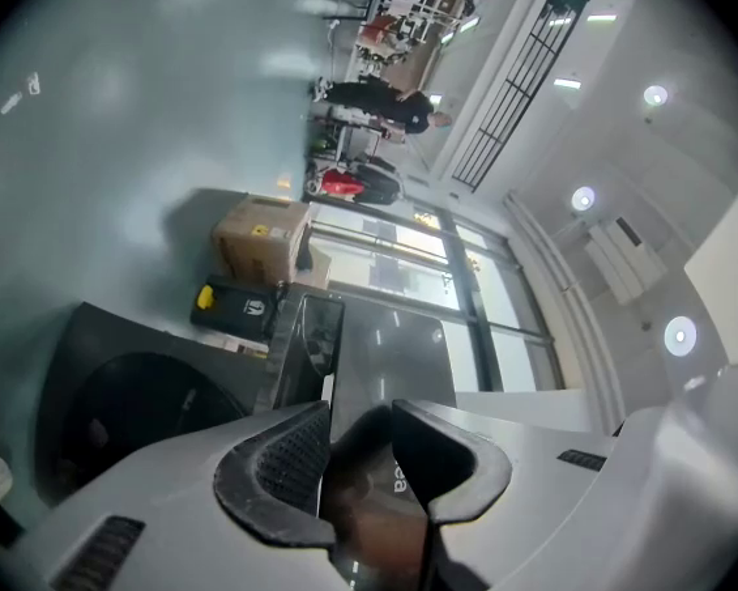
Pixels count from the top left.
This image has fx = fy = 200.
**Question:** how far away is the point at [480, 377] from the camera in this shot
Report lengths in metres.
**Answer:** 1.95

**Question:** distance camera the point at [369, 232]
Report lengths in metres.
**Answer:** 2.68

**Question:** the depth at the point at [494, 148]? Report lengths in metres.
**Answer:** 3.55

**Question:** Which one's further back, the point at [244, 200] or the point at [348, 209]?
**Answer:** point at [348, 209]

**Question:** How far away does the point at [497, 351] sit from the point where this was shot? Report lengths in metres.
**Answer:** 2.30

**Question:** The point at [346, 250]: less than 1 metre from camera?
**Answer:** No.

